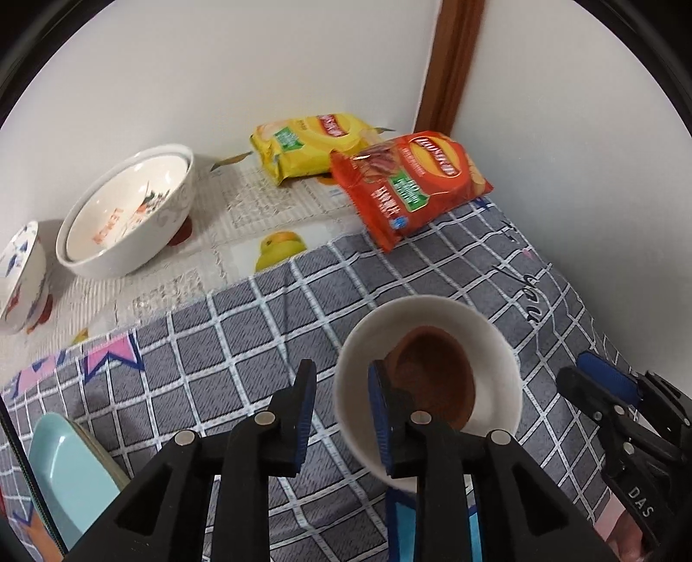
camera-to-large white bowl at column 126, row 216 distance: 251 millimetres
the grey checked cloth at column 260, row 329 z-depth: 204 millimetres
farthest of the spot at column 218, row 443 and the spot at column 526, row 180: the spot at column 526, row 180
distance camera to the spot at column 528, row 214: 375 millimetres
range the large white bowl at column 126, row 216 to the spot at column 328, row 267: 283 millimetres
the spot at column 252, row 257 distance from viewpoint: 236 millimetres
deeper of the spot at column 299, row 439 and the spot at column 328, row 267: the spot at column 328, row 267
